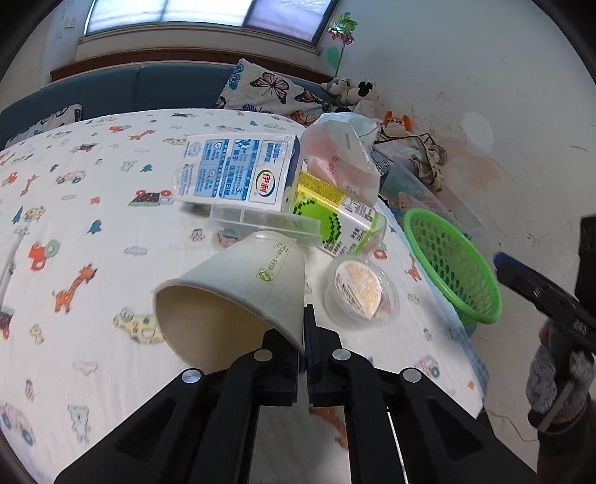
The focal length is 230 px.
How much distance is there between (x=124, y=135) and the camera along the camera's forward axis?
0.863 feet

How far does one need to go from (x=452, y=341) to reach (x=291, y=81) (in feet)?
4.61

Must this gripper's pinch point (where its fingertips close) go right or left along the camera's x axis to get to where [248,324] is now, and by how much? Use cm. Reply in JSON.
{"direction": "left", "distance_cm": 2.8}

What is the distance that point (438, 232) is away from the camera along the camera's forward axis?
44.9cm

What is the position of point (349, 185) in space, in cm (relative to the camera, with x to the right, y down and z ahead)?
(5.1, -6.5, 21.0)

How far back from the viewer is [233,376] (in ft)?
0.22

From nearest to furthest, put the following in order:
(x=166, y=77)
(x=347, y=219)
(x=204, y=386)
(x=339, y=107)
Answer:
(x=204, y=386)
(x=347, y=219)
(x=166, y=77)
(x=339, y=107)

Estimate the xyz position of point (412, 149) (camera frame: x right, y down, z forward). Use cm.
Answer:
(55.8, -50.4, 92.7)

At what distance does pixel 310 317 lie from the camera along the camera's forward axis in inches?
4.19

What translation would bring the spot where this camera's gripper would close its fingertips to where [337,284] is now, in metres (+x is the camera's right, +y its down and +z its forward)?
(0.030, -0.011, 0.040)

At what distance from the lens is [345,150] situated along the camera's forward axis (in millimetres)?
186

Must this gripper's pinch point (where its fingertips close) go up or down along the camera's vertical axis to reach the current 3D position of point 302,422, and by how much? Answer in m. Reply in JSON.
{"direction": "down", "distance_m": 0.080}

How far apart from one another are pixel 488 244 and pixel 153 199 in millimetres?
1137

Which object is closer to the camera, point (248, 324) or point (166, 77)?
point (248, 324)

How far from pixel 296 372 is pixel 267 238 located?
0.270 ft

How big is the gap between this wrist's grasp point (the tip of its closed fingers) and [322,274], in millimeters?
90

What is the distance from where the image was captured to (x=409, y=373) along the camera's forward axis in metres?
0.06

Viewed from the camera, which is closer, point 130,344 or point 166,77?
point 130,344

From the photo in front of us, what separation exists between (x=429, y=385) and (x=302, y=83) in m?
1.47

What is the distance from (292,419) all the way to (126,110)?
132.3 cm

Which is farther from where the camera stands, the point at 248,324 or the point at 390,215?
the point at 390,215

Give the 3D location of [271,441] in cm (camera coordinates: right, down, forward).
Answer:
(-1.6, 12.0, 10.9)

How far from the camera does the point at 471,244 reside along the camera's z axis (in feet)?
1.36

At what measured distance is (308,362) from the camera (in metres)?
0.08

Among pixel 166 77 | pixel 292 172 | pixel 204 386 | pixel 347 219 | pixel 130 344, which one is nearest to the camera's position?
pixel 204 386

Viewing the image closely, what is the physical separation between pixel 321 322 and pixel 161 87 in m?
1.25

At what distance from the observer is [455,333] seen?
22.5 centimetres
